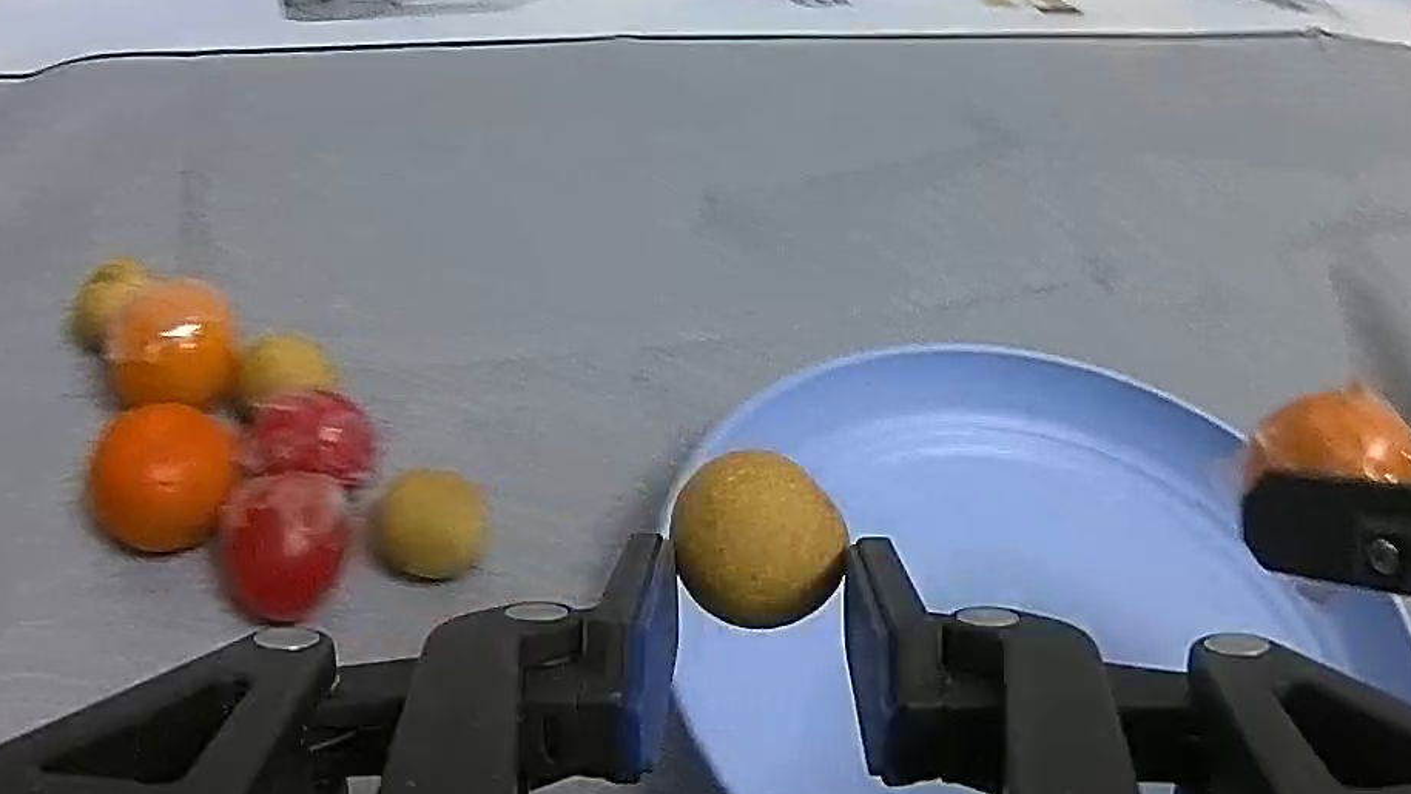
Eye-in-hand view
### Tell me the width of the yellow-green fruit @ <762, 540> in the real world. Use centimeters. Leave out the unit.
2.4

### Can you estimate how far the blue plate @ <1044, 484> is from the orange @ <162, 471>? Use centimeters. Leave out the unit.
23.7

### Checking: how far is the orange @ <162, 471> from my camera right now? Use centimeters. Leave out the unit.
24.0

